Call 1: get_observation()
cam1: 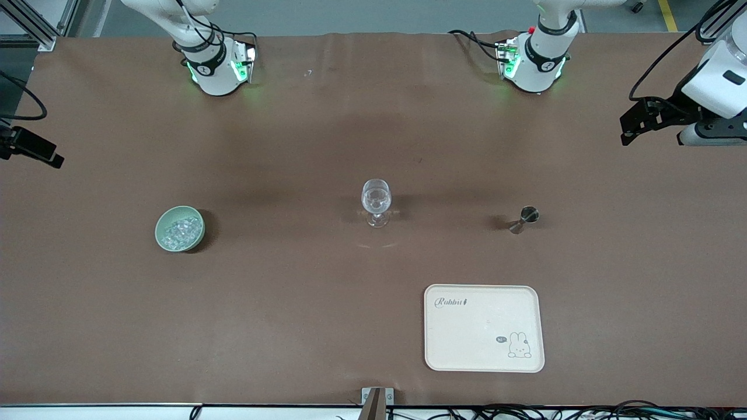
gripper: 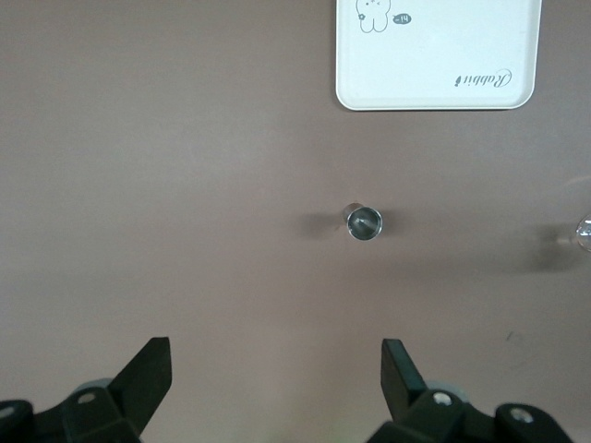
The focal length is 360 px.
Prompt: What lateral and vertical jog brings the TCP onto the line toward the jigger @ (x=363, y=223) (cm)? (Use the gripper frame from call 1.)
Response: right: 10.0, then up: 3.5

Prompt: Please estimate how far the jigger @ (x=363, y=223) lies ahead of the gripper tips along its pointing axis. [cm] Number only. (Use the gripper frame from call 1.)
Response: 34.1

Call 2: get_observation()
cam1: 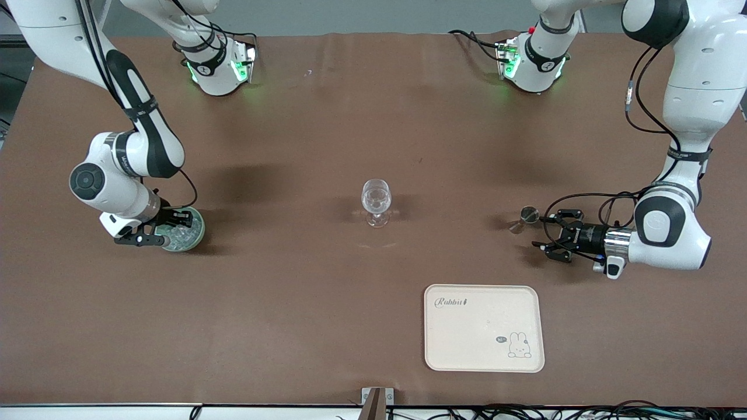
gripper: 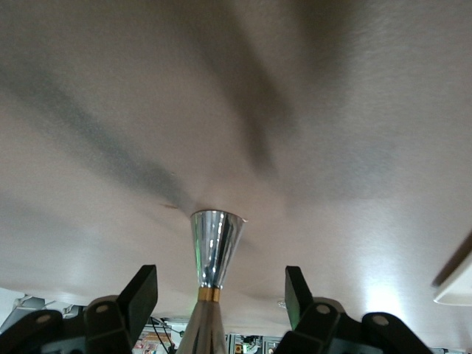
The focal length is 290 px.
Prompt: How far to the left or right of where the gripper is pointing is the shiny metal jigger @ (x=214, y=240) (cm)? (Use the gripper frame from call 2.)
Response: left: 0.6

